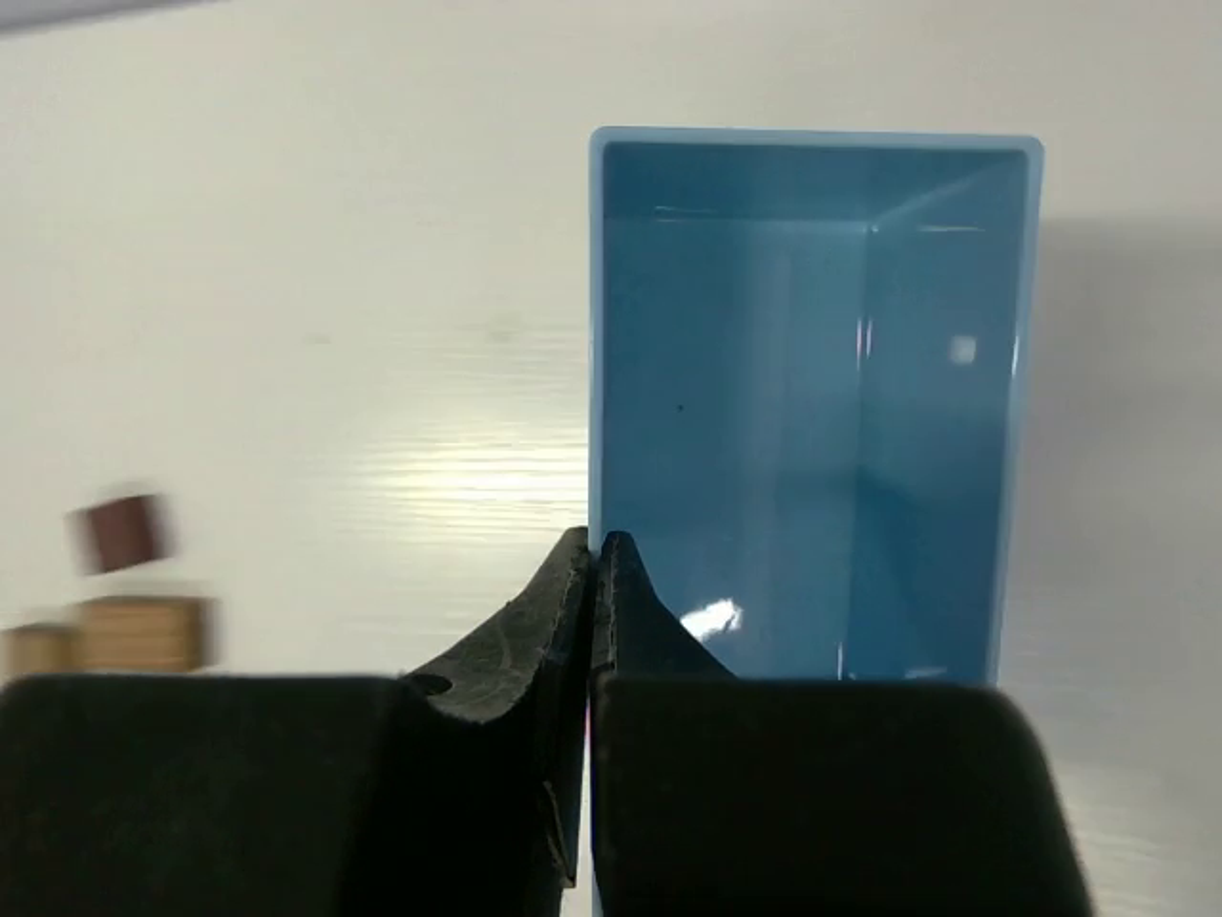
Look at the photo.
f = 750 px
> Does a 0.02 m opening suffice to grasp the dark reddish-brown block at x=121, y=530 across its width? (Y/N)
N.
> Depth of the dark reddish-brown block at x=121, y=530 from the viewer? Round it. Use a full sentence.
From where the picture was taken, the dark reddish-brown block at x=121, y=530 is about 0.33 m away.
